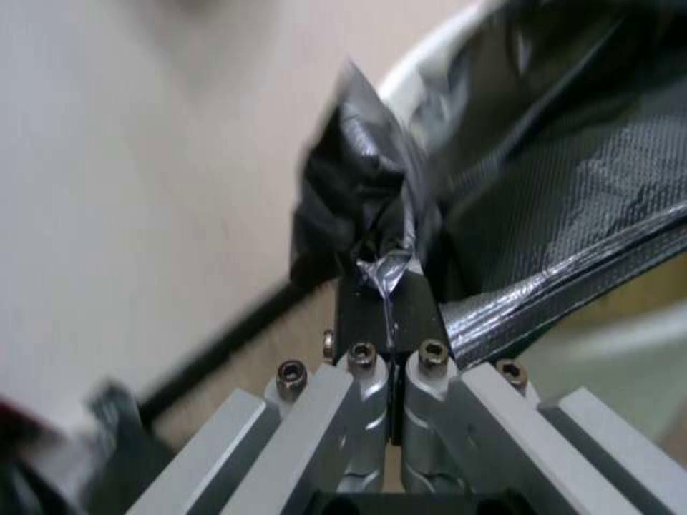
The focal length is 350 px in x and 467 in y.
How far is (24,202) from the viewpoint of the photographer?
1.300 feet

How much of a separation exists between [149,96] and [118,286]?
0.21 metres

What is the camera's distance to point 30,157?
0.38m

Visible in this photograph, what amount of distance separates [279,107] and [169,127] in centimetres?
13.0

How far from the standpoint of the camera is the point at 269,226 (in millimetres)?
508

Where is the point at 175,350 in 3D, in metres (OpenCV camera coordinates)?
(-0.273, 0.111, 0.563)

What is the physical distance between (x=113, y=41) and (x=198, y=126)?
101 mm

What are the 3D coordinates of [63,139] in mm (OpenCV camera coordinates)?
(-309, -99, 379)

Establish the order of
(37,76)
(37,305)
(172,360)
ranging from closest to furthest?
1. (37,76)
2. (37,305)
3. (172,360)

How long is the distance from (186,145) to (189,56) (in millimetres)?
79

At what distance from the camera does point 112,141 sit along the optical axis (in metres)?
0.40

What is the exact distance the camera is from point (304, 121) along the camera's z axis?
1.488 ft

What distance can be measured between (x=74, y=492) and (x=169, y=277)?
0.792 feet

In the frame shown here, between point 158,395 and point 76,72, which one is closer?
point 76,72

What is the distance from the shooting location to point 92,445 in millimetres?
512

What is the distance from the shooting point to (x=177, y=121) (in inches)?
15.98

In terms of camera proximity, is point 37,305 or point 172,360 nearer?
point 37,305

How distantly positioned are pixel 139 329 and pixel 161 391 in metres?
0.11

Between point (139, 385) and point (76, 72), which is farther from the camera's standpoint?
point (139, 385)

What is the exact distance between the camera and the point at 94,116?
377 mm

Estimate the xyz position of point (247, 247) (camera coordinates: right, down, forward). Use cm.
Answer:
(-14.2, -1.4, 51.4)

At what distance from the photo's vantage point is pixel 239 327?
57.4 centimetres

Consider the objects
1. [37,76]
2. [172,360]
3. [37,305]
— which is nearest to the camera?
[37,76]
